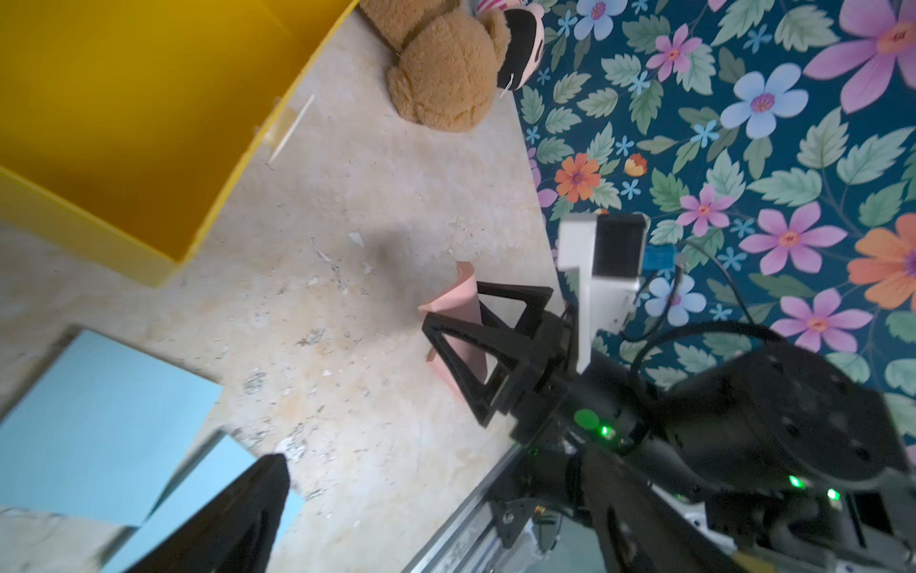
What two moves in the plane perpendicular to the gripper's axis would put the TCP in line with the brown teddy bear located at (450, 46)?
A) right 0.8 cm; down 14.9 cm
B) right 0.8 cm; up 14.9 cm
B
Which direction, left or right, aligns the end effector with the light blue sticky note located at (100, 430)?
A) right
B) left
B
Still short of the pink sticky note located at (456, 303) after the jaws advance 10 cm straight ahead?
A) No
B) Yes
B
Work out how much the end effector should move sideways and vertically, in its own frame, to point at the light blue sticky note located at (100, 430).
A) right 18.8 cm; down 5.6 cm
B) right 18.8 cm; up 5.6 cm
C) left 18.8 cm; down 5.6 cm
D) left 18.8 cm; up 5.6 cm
C
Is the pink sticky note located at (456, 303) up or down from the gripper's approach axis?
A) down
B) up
A
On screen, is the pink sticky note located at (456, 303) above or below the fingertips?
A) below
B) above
B
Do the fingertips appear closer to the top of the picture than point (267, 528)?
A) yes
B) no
A
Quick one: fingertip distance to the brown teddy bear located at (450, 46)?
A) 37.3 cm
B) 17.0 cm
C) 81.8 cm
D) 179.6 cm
A
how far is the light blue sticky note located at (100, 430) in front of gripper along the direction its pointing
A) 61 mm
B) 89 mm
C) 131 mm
A
